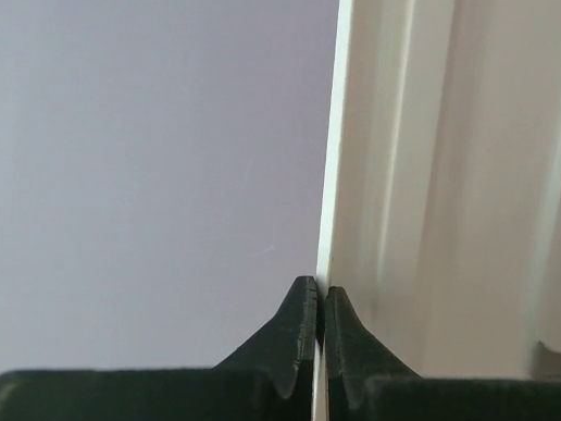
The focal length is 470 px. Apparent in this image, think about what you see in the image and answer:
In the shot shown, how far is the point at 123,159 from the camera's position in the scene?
38.4 centimetres

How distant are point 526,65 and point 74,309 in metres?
0.337

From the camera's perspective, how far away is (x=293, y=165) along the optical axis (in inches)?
16.30

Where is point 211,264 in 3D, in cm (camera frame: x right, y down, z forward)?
(-5.5, 4.4, 38.7)

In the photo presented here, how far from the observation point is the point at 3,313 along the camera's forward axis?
1.151 feet

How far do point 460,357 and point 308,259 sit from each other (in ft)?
0.753

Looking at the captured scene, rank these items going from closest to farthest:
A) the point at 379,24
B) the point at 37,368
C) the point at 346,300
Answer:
the point at 346,300, the point at 379,24, the point at 37,368

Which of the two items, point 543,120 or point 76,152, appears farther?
point 76,152

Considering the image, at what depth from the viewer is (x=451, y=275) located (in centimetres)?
17.5

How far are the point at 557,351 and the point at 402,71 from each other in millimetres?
134

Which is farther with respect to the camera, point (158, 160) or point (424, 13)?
point (158, 160)

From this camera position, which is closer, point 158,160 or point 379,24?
point 379,24

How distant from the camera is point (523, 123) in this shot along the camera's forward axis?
167 millimetres

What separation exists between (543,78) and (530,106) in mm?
11

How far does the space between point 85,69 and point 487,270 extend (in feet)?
1.124

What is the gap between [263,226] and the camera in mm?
401

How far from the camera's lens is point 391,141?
0.155 m

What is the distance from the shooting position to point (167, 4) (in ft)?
1.345

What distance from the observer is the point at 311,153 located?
419 millimetres

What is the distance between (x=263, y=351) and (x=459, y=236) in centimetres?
11.3

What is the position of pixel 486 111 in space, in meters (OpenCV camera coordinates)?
(0.074, -0.036, 0.163)

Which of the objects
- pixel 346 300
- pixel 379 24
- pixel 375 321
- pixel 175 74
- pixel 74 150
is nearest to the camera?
pixel 346 300

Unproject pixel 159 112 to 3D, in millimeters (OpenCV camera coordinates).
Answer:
(-97, -79, 396)
